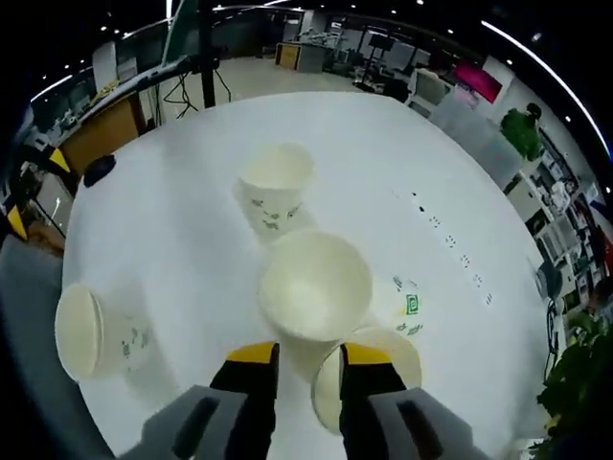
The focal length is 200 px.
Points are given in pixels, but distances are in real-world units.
Q: dist point (186, 179) to point (381, 255)? Roughly is fine.
A: 30 centimetres
Q: Say which is nearer to the lens: point (169, 331) or point (252, 150).
A: Point (169, 331)
Q: I want to know how far point (381, 255) is from the camera. Roughly is fine.
A: 24 centimetres
Q: How far back from point (186, 179) is point (155, 134) along the optical axis? Roughly is fine.
A: 6 centimetres
Q: What is the distance between the camera and point (238, 234)? Roughly is fine.
A: 22 centimetres
